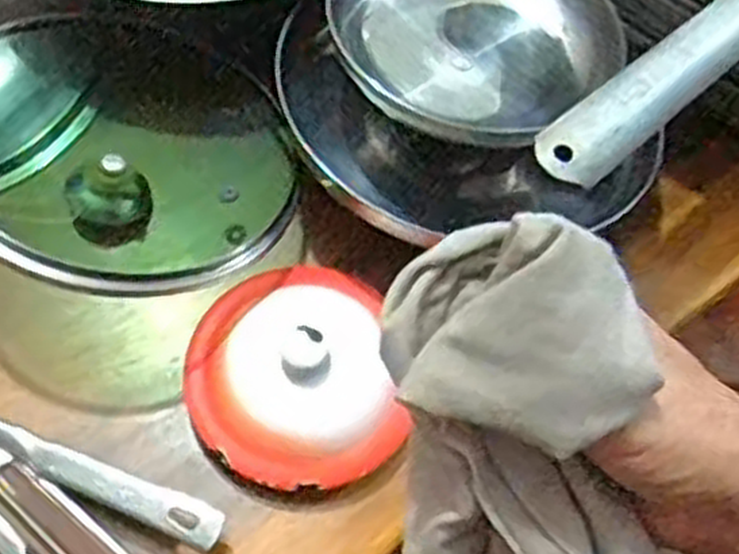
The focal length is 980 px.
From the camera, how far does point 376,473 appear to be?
1.390 feet

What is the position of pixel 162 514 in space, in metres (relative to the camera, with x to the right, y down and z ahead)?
(-0.086, 0.098, 0.405)

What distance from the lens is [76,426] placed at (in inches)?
17.20

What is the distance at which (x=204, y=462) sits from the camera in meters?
0.430

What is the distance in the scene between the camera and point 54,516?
0.409 m

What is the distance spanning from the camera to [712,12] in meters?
0.431

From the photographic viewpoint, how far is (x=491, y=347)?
28.8 centimetres

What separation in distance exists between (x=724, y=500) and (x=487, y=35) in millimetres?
275

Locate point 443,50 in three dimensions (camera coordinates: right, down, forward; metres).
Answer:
(0.036, -0.112, 0.484)

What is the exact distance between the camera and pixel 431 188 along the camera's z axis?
48.3 cm

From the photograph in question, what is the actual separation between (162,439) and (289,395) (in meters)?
0.061

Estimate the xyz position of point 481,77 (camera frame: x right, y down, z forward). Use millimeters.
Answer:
(54, -98, 481)

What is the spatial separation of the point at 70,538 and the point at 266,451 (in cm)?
8.8

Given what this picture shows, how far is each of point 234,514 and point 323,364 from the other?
7.6 centimetres

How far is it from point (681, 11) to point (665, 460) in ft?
0.822

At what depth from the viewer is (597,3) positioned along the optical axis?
1.592 ft

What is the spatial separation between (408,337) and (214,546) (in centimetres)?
16.8

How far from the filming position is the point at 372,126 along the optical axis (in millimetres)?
485
